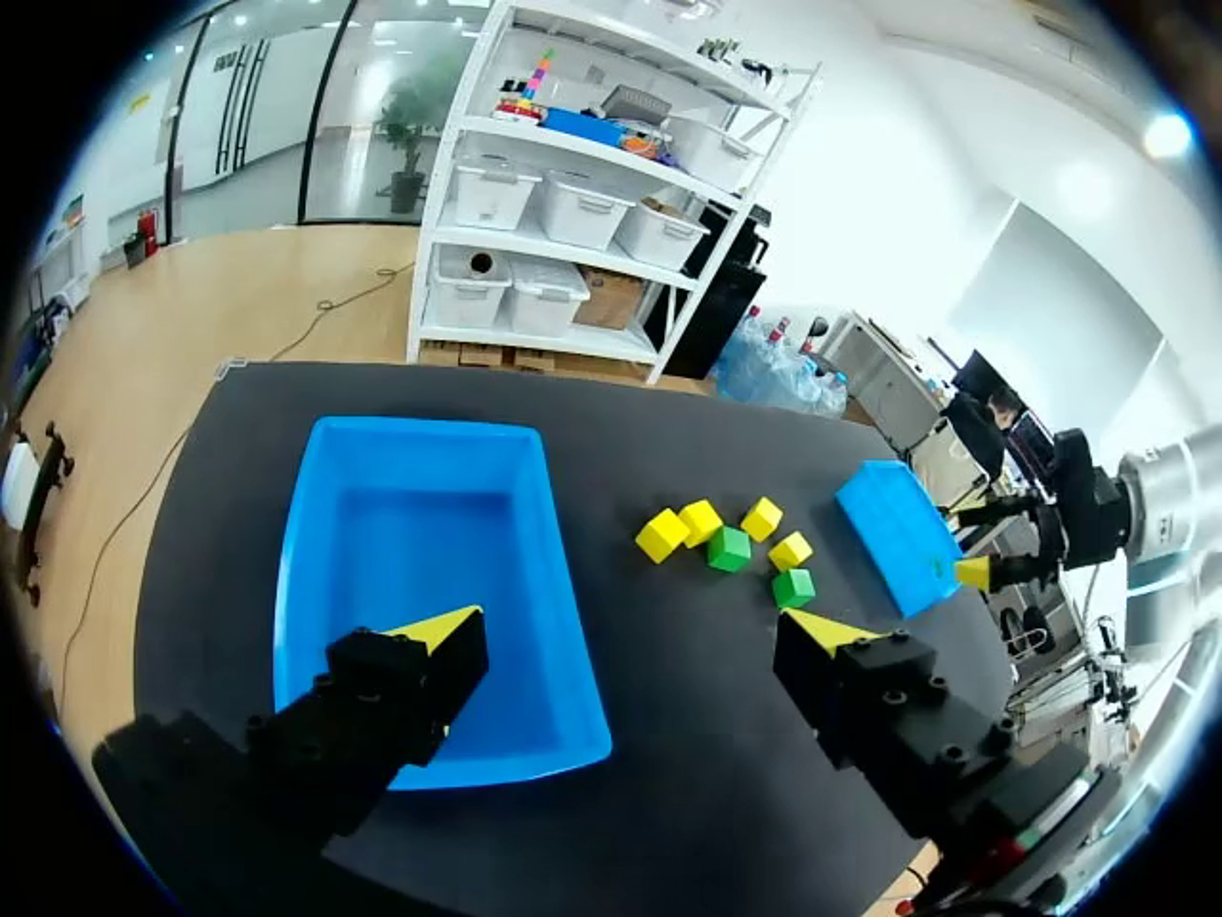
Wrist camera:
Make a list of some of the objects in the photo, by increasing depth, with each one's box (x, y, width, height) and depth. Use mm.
small blue tray: [273, 416, 338, 373], 263 mm
yellow cube: [636, 508, 53, 56], 332 mm
green cube: [771, 567, 44, 41], 350 mm
green cube: [708, 525, 42, 48], 354 mm
yellow cube: [678, 499, 46, 49], 364 mm
yellow cube: [768, 531, 45, 42], 383 mm
yellow cube: [741, 497, 42, 46], 399 mm
small blue tray: [836, 460, 126, 159], 446 mm
white metal shelf: [462, 115, 279, 95], 911 mm
clear plastic storage bin: [454, 155, 88, 76], 1046 mm
clear plastic storage bin: [664, 117, 98, 76], 1095 mm
clear plastic storage bin: [542, 170, 92, 80], 1178 mm
white metal shelf: [433, 201, 264, 89], 1180 mm
clear plastic storage bin: [426, 246, 86, 83], 1271 mm
clear plastic storage bin: [617, 204, 93, 67], 1335 mm
clear plastic storage bin: [506, 256, 84, 80], 1395 mm
cardboard box: [573, 266, 70, 65], 1649 mm
white metal shelf: [420, 311, 237, 54], 1776 mm

